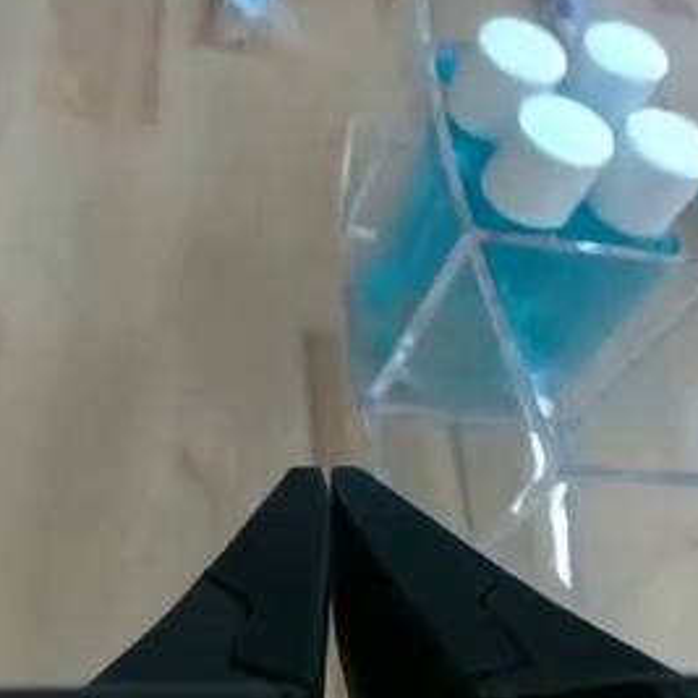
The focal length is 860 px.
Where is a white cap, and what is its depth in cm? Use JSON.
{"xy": [560, 147], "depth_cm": 18.0}
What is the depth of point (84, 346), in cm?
24.2
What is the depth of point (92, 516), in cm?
21.5
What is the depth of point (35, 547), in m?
0.207
